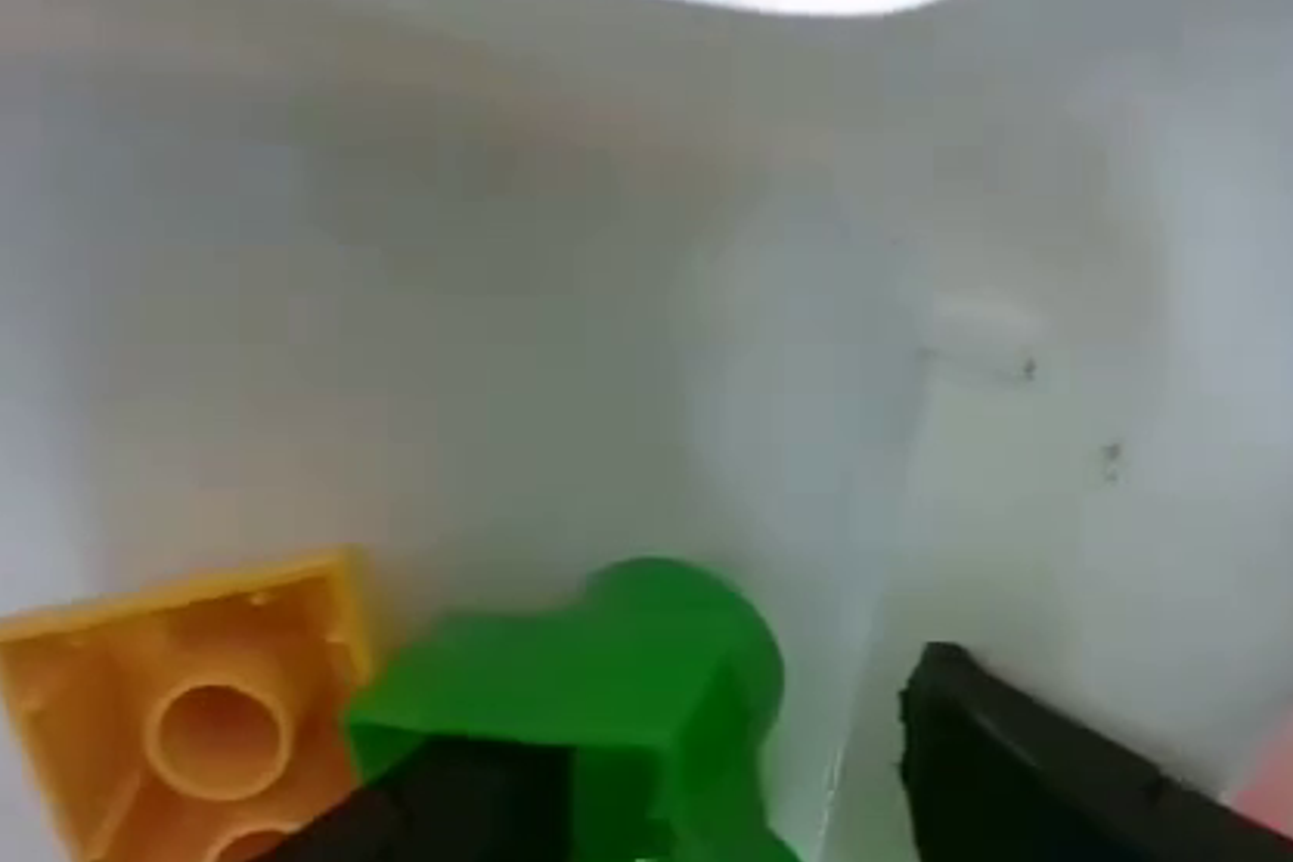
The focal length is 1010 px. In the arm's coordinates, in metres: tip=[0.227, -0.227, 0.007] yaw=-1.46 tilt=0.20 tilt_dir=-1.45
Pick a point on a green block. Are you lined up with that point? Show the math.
Green block: pixel (621, 758)
Where the gripper would land: (737, 688)
Gap right in the image ≈ -0.016 m
Gap up in the image ≈ 0.007 m (measured in the arm's xy plane; from this camera angle, the point appears below the landing spot)
Image right, in the arm's axes = (cos(yaw), sin(yaw)) = (cos(-1.46), sin(-1.46)) = (0.111, -0.994)
Image up, in the arm's axes = (-sin(yaw), cos(yaw)) = (0.994, 0.111)
Move = gap right · image right + gap up · image up = -0.016 · (0.111, -0.994) + 0.007 · (0.994, 0.111) = (0.005, 0.017) m
New position = tip + move = (0.227, -0.227) + (0.005, 0.017) = (0.232, -0.210) m
Distance to move = √(0.005² + 0.017²) = 0.018 m
Lined up (within 0.02 m)? 0.018 < 0.02, so yes
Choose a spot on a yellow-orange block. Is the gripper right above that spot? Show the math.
Yellow-orange block: pixel (190, 736)
Where the gripper would land: (737, 688)
Gap right in the image ≈ -0.055 m
Gap up in the image ≈ 0.003 m
Image right, in the arm's axes = (cos(yaw), sin(yaw)) = (cos(-1.46), sin(-1.46)) = (0.111, -0.994)
Image up, in the arm's axes = (-sin(yaw), cos(yaw)) = (0.994, 0.111)
Move = gap right · image right + gap up · image up = -0.055 · (0.111, -0.994) + 0.003 · (0.994, 0.111) = (-0.003, 0.055) m
New position = tip + move = (0.227, -0.227) + (-0.003, 0.055) = (0.224, -0.172) m
Distance to move = √((-0.003)² + 0.055²) = 0.055 m
Lined up (within 0.02 m)? 0.055 ≥ 0.02, so no
